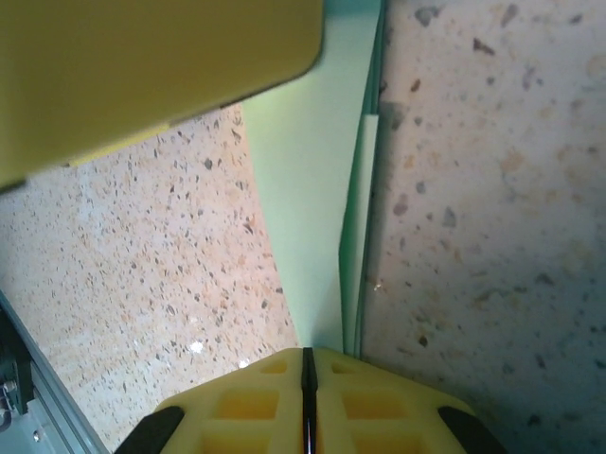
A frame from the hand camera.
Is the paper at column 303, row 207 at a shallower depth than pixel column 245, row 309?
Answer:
Yes.
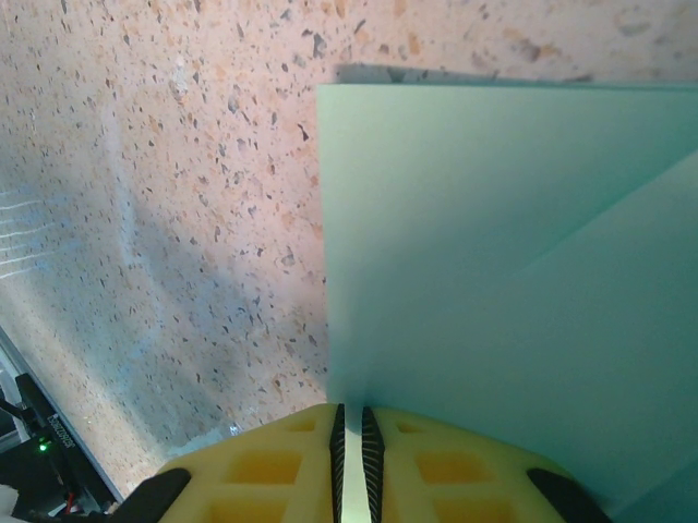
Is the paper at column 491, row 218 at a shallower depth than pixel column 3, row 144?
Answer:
Yes.
